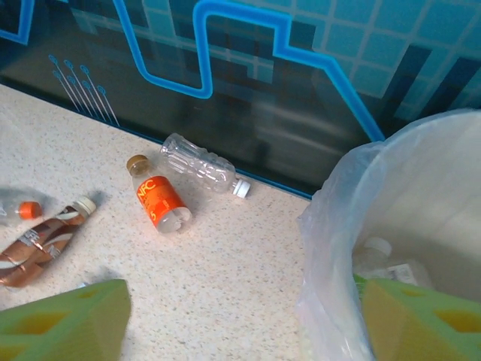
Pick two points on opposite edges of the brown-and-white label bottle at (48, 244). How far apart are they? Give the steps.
True size ≈ 5.8 cm
Opposite edges: (33, 226), (58, 256)
Size in pixels = √((58 - 33)² + (256 - 226)²) = 39 px
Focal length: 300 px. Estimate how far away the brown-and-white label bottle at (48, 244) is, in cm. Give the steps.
Depth = focal length · true size / size in pixels = 300 · 5.8 / 39 = 44.6 cm
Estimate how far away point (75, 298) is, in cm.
7.6
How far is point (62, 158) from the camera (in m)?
0.571
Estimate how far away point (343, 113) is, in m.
0.360
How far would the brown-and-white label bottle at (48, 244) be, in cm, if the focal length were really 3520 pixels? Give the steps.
Depth = focal length · true size / size in pixels = 3520 · 5.8 / 39 = 523.5 cm
